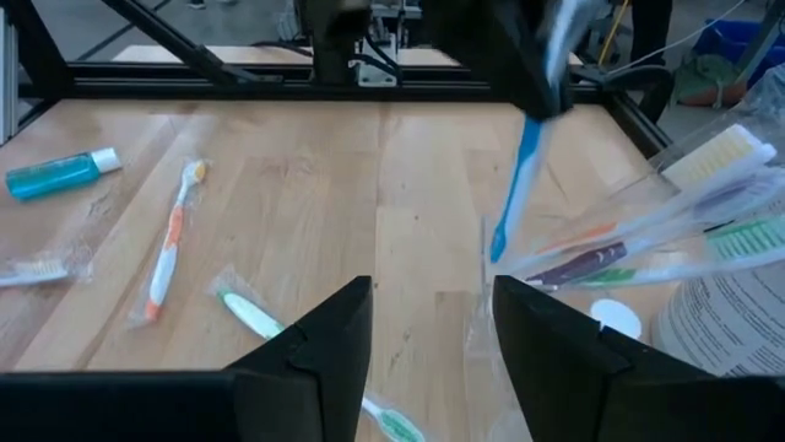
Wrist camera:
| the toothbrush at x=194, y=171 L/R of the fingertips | left |
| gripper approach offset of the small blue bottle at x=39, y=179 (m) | 0.266 |
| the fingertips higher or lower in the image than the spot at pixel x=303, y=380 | higher |
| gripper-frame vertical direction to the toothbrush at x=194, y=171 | down |
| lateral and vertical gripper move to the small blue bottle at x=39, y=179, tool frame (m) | left: 0.347 and down: 0.035 |
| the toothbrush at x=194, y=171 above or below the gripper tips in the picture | above |
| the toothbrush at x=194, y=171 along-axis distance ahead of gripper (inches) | 11.7 |
